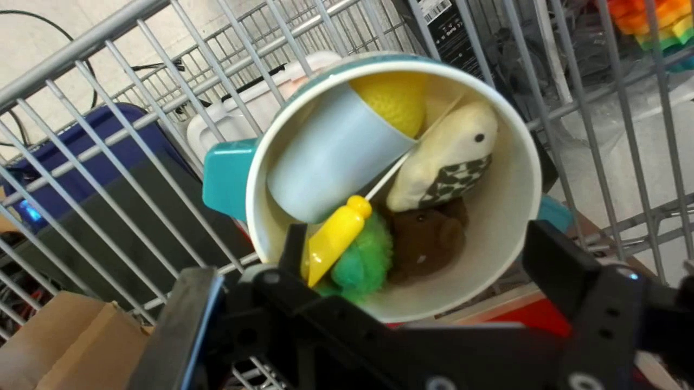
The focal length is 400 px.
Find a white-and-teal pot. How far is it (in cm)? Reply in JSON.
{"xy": [499, 235], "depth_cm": 19.5}
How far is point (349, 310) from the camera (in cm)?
9.5
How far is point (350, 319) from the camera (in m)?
0.091
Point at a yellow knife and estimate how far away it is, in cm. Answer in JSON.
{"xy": [340, 236], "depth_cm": 17.5}
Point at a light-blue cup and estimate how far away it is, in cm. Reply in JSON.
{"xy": [341, 155], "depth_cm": 17.7}
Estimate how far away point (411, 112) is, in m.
0.168
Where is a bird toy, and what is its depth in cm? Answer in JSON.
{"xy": [444, 157], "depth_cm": 16.9}
